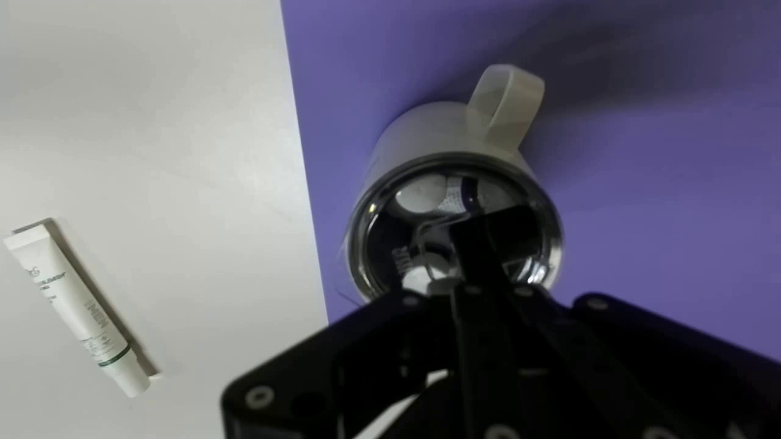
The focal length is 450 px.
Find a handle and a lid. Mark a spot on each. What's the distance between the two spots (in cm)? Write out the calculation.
Handle: at (505, 99), depth ≈ 16.4 cm
Lid: at (448, 188), depth ≈ 17.5 cm
Gap across the image ≈ 3.7 cm
Depth gap = 17.5 - 16.4 = 1.1 cm
Distance = sqrt(gap across the image^2 + depth gap^2) = sqrt(3.7^2 + 1.1^2) = 3.9 cm
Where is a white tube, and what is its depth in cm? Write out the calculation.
Pixel: (31, 244)
Edge pixels: (22, 231), (144, 390)
Apparent span = sqrt((144 - 22)^2 + (390 - 231)^2) = 200 px
Actual span ≈ 14.1 cm
Distance from the camera = focal length * actual span / apparent span = 450 * 14.1 / 200 = 31.7 cm
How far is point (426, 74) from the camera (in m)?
0.241
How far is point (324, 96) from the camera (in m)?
0.249
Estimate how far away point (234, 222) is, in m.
0.289
